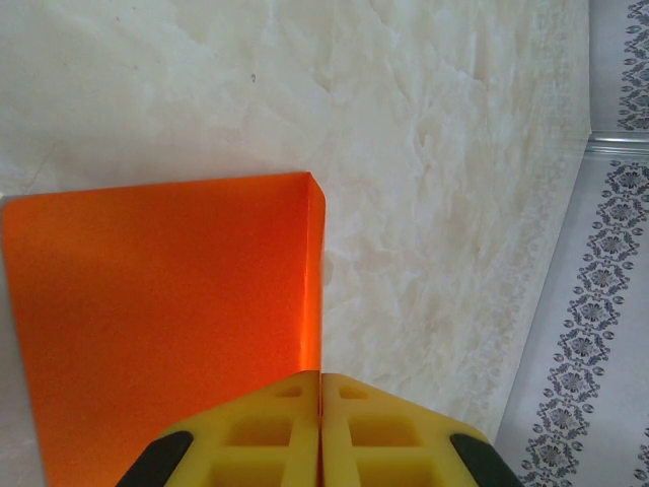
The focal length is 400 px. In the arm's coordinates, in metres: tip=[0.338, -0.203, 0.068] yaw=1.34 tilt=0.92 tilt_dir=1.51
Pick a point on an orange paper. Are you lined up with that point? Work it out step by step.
Orange paper: pixel (165, 299)
Going straight down, the gripper lands at: (229, 345)
Error right in the image ≈ -0.011 m
Error up in the image ≈ 0.016 m
Image right, in the arm's axes = (cos(yaw), sin(yaw)) = (cos(1.34), sin(1.34)) = (0.229, 0.973)
Image up, in the arm's axes = (-sin(yaw), cos(yaw)) = (-0.973, 0.229)
Move = error right × image right + error up × image up = -0.011 × (0.229, 0.973) + 0.016 × (-0.973, 0.229) = (-0.018, -0.007) m
Goal = tip + move = (0.338, -0.203) + (-0.018, -0.007) = (0.320, -0.210) m
Distance to move = √((-0.018)² + (-0.007)²) = 0.019 m
Lined up (within 0.02 m)? 0.019 < 0.02, so yes
